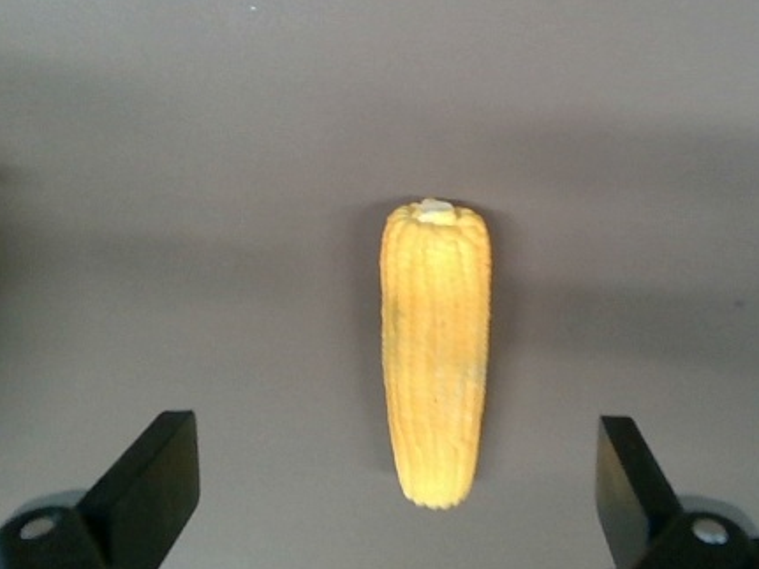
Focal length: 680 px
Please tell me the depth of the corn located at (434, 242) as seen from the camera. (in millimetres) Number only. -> 297
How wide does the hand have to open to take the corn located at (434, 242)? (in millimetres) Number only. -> 49
